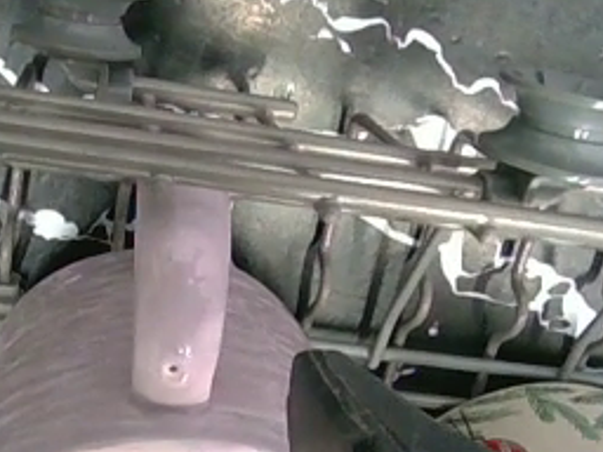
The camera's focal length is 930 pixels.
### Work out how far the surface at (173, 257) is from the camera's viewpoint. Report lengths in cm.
16.3 centimeters

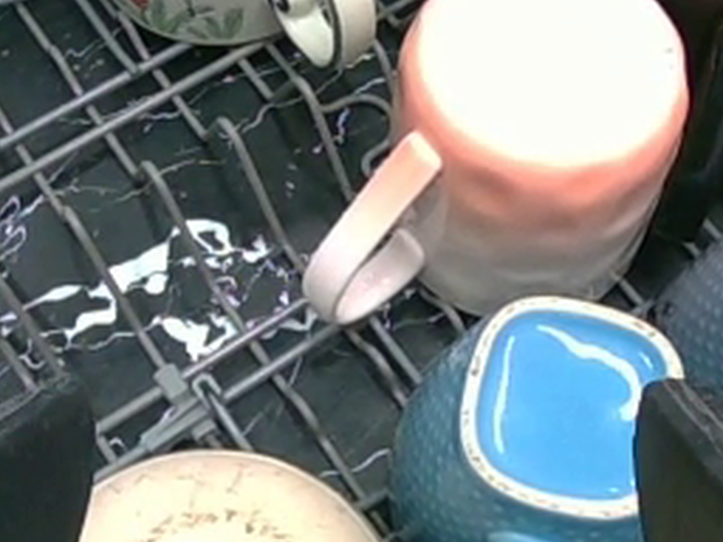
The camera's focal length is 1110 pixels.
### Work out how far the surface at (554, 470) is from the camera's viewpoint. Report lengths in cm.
24.4 centimeters

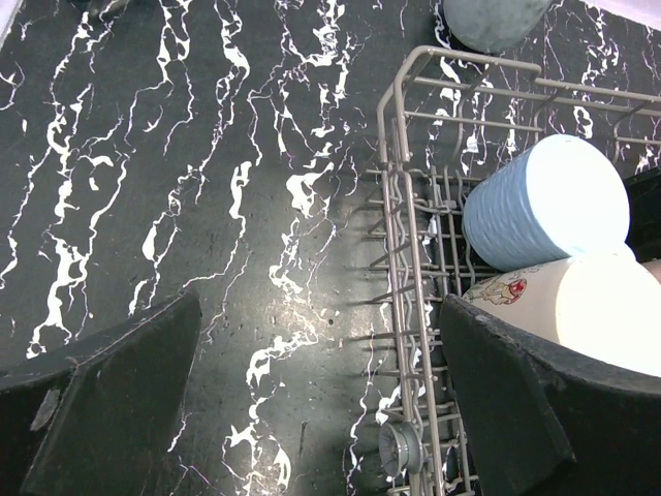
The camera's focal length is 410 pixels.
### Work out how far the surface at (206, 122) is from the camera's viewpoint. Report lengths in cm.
34.5 centimeters

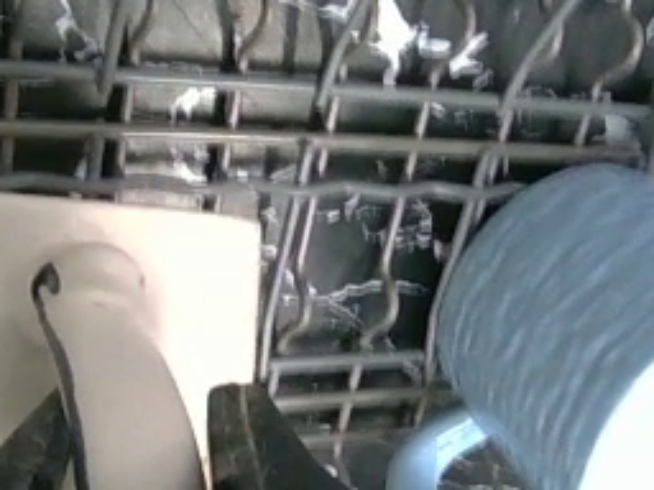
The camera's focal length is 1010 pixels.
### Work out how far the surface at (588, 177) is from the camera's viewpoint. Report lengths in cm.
30.3 centimeters

